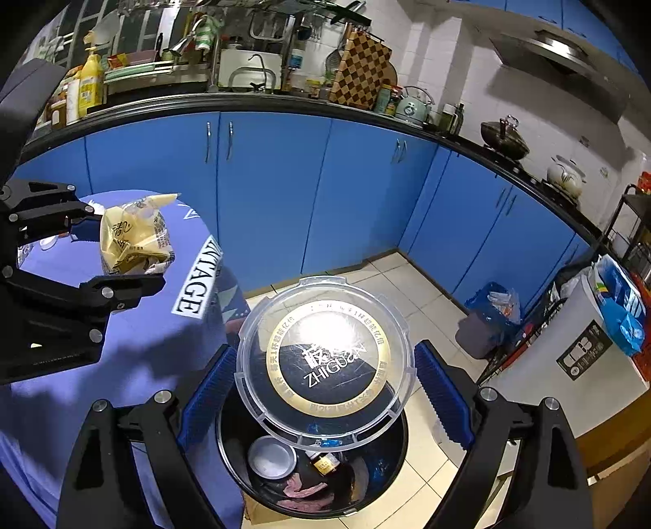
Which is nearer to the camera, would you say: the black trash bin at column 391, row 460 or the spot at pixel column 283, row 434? Going with the spot at pixel column 283, row 434.
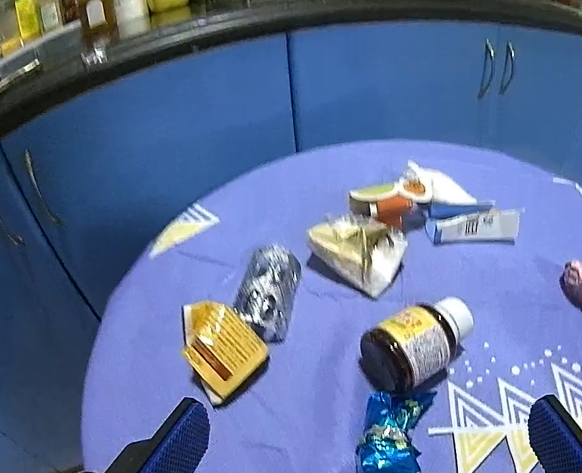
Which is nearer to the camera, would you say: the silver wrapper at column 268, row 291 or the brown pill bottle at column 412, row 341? Going with the brown pill bottle.
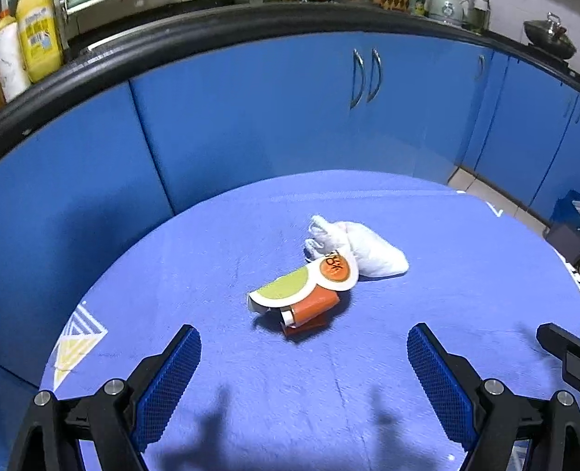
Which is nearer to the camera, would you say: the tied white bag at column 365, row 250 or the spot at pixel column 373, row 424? Going with the spot at pixel column 373, row 424.
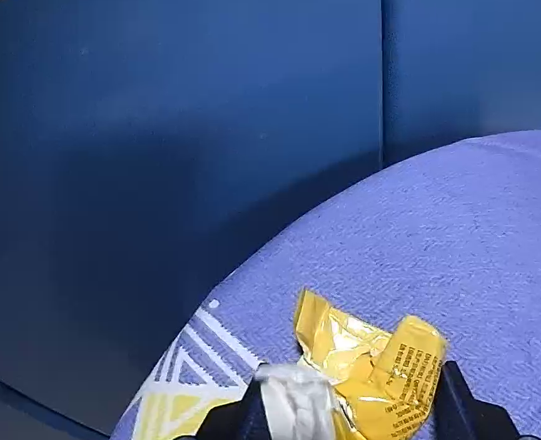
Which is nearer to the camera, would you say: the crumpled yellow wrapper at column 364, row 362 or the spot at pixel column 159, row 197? Going with the crumpled yellow wrapper at column 364, row 362.
